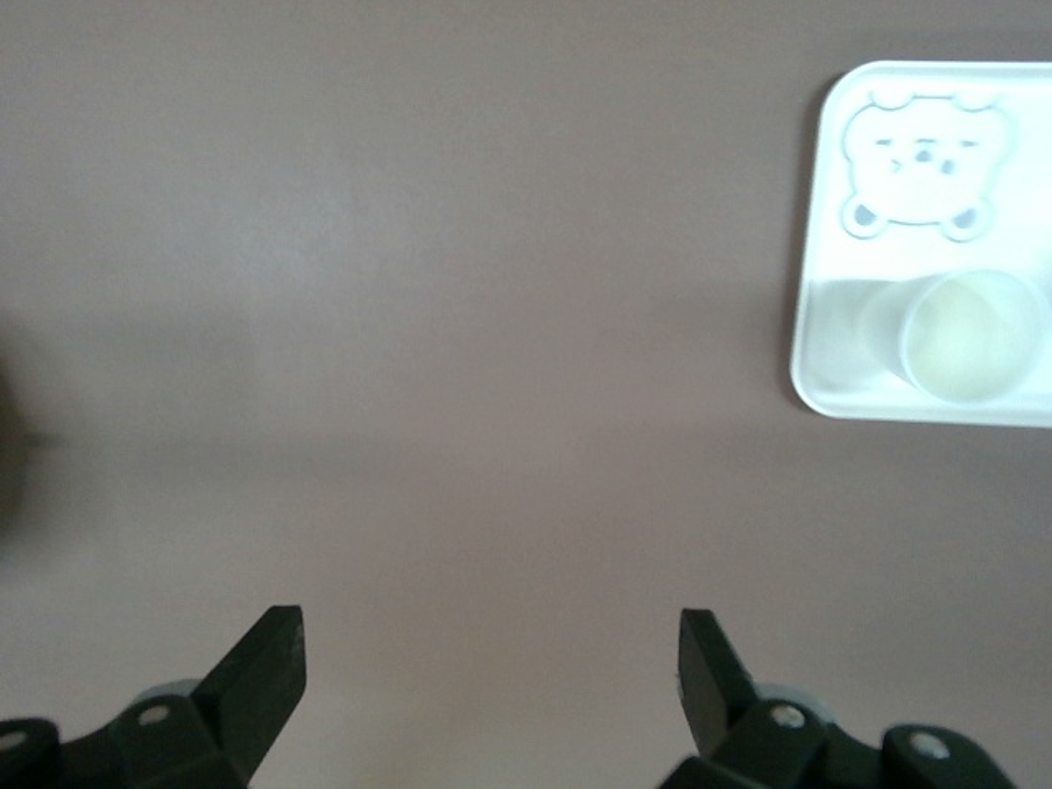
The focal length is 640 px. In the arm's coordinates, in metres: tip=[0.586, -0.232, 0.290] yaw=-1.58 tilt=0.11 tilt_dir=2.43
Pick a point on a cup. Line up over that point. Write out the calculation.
Cup: at (973, 321)
Spot straight below the gripper: (546, 418)
Offset right in the image ≈ 0.263 m
Offset up in the image ≈ 0.067 m
Image right, in the arm's axes = (cos(yaw), sin(yaw)) = (cos(-1.58), sin(-1.58)) = (-0.009, -1.000)
Image up, in the arm's axes = (-sin(yaw), cos(yaw)) = (1.000, -0.009)
Move = offset right × image right + offset up × image up = 0.263 × (-0.009, -1.000) + 0.067 × (1.000, -0.009) = (0.065, -0.264) m
Goal = tip + move = (0.586, -0.232) + (0.065, -0.264) = (0.651, -0.496) m
Distance to move = √(0.065² + (-0.264)²) = 0.272 m
Lined up before moving (within 0.02 m)? 0.272 ≥ 0.02, so no
